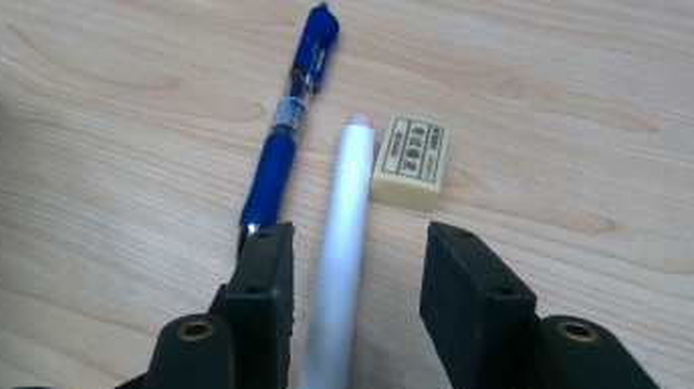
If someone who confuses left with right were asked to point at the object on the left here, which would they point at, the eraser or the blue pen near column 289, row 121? the eraser
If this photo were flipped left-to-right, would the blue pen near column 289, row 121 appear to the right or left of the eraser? right
